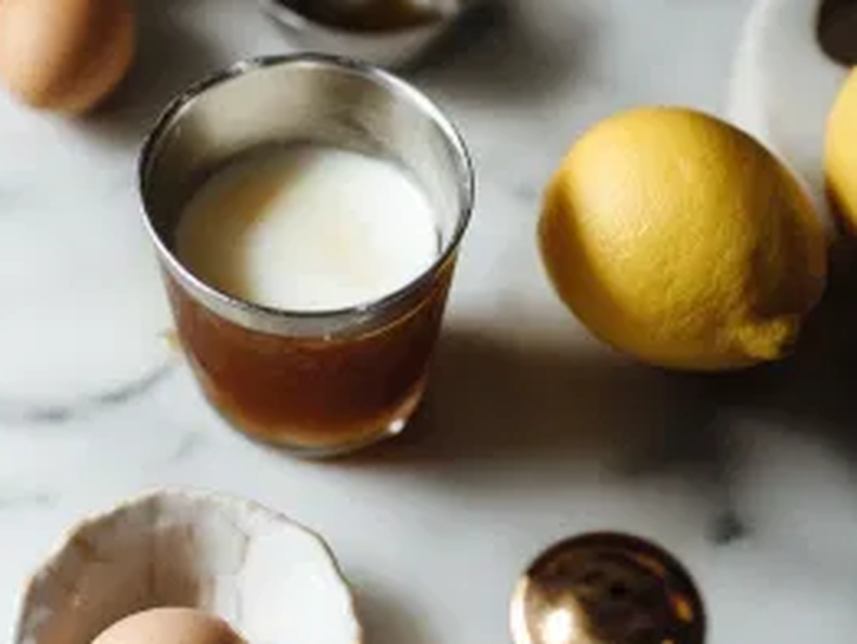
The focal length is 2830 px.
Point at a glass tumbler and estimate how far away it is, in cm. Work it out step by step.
Location: (309, 348)
Edge pixels: (292, 57), (325, 456)
Size in the image = √((325 - 292)² + (456 - 57)²) = 400 px
Physical size ≈ 11.8 cm
Distance from the camera = focal length × physical size / size in the image = 2830 × 11.8 / 400 = 83.5 cm
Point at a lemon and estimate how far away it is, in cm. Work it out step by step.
Location: (682, 240)
Edge pixels: (560, 168), (806, 315)
Size in the image = √((806 - 560)² + (315 - 168)²) = 287 px
Physical size ≈ 8.1 cm
Distance from the camera = focal length × physical size / size in the image = 2830 × 8.1 / 287 = 79.9 cm
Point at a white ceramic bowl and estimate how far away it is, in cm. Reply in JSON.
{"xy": [210, 580], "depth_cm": 80.3}
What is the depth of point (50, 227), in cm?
90.6
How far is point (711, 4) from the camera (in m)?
0.975
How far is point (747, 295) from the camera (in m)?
0.798
